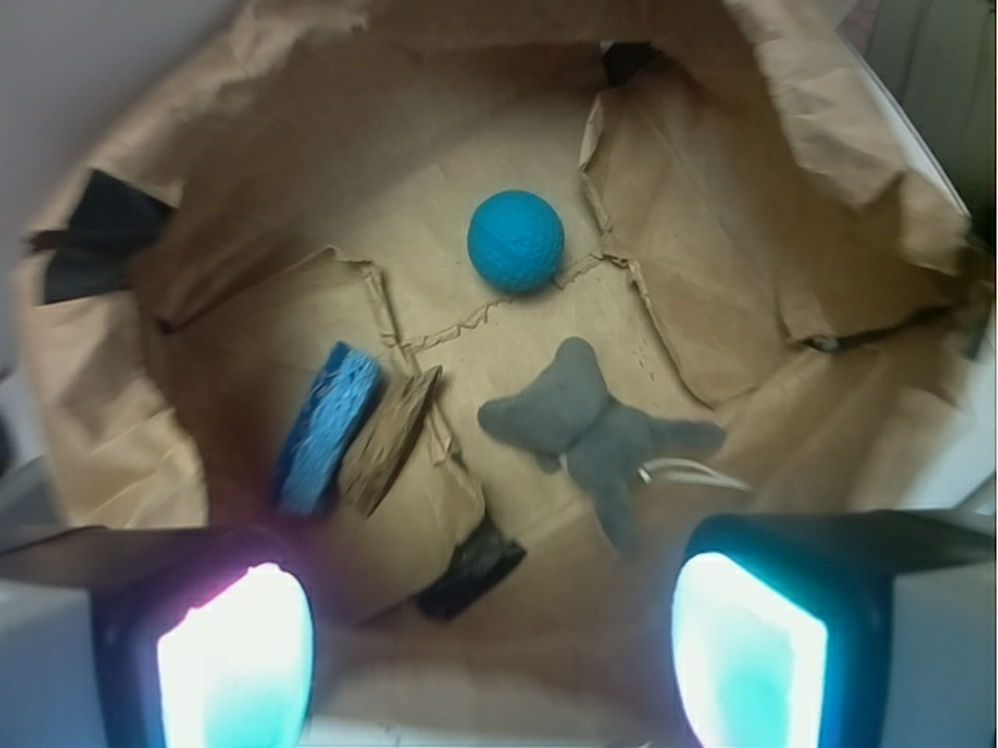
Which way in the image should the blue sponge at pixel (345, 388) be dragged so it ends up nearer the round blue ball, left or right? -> Right
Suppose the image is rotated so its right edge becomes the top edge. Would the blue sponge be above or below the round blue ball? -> Below
